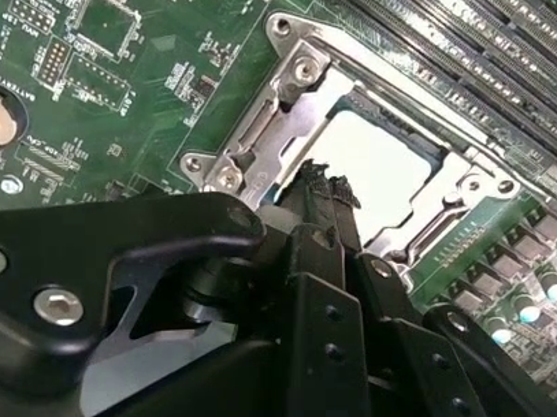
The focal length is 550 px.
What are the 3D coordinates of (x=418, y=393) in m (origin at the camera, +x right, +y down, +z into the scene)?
(0.022, 0.029, 0.083)

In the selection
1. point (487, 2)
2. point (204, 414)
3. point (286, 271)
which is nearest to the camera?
point (204, 414)

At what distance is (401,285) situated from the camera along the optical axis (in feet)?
0.40

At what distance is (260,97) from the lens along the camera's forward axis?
6.80 inches

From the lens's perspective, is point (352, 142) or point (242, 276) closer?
point (242, 276)

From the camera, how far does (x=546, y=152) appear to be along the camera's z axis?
0.584 feet

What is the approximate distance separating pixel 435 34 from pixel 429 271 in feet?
0.29

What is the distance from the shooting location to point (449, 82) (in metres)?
0.17

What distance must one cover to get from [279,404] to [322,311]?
2.3cm

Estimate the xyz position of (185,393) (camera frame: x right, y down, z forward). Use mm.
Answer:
(-12, 25, 71)

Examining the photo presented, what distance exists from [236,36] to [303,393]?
0.13 m

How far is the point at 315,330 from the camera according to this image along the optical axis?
0.278 feet

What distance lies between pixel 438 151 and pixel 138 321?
119 millimetres

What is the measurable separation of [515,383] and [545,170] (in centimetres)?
10.5

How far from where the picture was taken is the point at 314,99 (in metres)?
0.17

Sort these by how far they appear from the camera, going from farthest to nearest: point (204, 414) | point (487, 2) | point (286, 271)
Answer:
point (487, 2)
point (286, 271)
point (204, 414)

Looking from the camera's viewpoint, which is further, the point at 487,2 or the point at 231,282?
the point at 487,2

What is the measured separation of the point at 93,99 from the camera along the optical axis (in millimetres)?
182

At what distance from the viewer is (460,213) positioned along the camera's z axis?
0.19 metres

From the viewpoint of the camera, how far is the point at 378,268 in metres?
0.12

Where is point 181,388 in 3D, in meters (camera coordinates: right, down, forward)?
(-0.013, 0.024, 0.072)

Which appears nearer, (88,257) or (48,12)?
(88,257)
